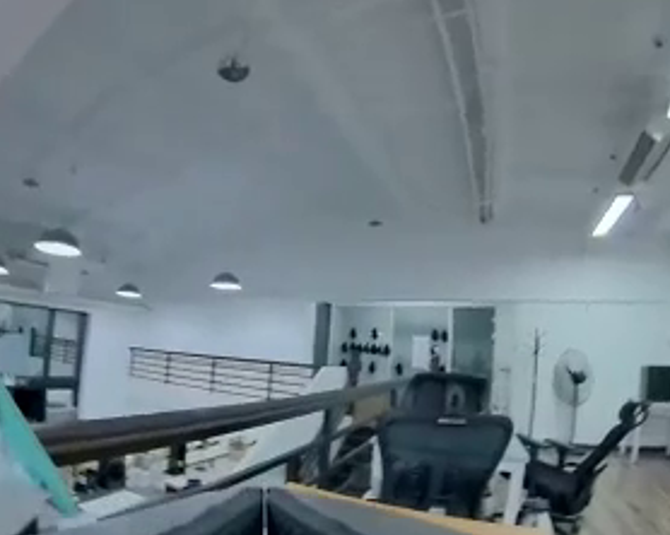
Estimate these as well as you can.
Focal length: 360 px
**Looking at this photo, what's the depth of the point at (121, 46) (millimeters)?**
Roughly 2406 mm.

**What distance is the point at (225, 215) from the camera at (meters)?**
Roughly 5.702 m.

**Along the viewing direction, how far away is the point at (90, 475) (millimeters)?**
Roughly 5871 mm.

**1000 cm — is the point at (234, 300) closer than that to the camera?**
Yes.

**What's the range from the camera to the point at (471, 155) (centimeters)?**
Roughly 392.5 cm.

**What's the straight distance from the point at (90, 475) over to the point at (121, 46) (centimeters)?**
Roughly 796.6 cm.

